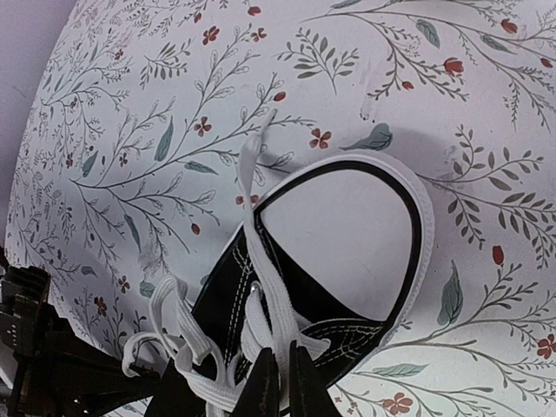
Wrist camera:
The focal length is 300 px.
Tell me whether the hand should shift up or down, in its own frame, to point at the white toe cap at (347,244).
You'd move up.
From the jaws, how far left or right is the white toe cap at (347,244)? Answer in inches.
It's 1.1 inches to the right.
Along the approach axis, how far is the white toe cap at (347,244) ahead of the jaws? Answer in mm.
Approx. 40 millimetres.
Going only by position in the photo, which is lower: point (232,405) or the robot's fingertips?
In the photo, point (232,405) appears lower than the robot's fingertips.
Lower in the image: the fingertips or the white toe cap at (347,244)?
The fingertips are lower in the image.
